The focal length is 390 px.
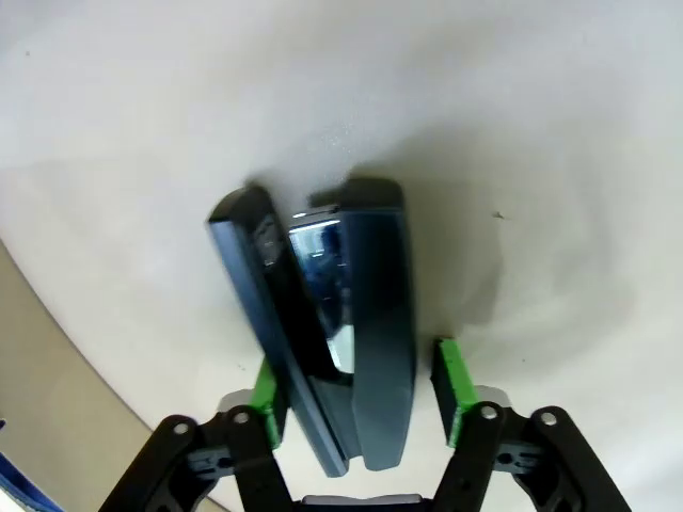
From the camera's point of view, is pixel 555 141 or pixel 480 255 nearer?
pixel 555 141

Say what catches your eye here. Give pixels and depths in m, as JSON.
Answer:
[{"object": "stapler", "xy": [331, 309], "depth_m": 0.115}]

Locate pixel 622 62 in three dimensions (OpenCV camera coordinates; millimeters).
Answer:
(90, -64, 88)

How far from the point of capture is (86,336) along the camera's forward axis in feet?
0.601

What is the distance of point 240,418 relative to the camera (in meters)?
0.098

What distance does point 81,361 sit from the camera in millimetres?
191

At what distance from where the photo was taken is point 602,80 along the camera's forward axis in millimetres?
93

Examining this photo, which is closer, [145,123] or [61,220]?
[145,123]

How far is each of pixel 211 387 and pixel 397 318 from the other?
0.117 meters

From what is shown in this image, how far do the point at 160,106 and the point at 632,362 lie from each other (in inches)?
8.69

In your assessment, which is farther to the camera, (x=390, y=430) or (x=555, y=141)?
(x=390, y=430)

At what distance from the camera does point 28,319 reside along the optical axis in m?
0.170

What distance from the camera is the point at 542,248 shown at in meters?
0.122

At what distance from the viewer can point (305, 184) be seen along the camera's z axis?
125mm

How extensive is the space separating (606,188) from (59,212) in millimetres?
226

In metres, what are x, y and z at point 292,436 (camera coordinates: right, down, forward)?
(-0.025, 0.090, 0.187)

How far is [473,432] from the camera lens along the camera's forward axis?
0.090m

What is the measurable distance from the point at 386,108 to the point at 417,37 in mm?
24
